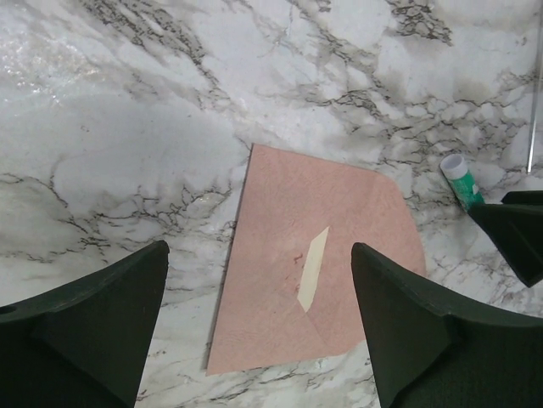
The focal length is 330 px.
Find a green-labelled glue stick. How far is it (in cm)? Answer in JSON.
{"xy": [453, 166], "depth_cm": 29.3}
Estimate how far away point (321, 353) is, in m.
0.288
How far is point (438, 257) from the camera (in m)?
0.333
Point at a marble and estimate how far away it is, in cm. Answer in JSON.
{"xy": [137, 104], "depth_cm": 17.3}
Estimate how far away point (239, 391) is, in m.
0.258
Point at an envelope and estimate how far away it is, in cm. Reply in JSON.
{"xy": [289, 306], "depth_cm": 25.6}
